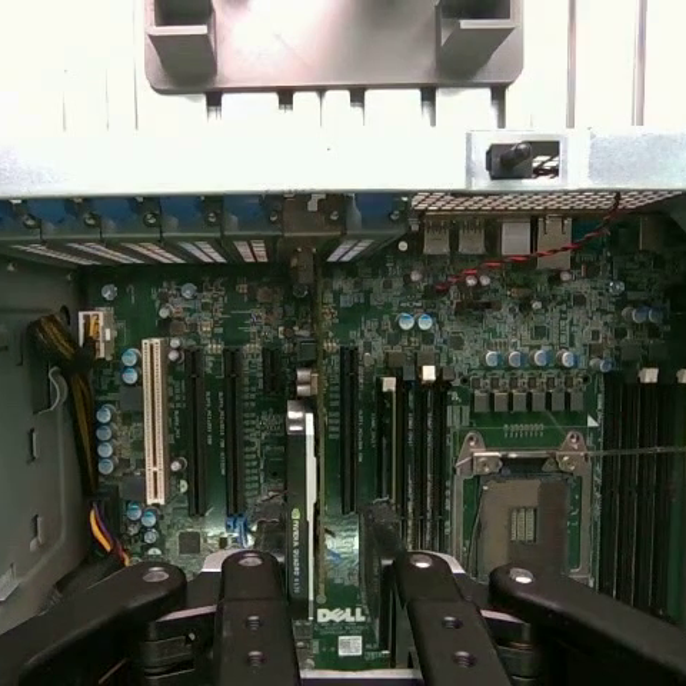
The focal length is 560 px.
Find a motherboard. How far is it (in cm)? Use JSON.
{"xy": [453, 392], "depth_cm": 30.4}
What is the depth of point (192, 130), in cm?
14.6
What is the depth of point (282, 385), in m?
0.30
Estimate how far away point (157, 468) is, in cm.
28.9
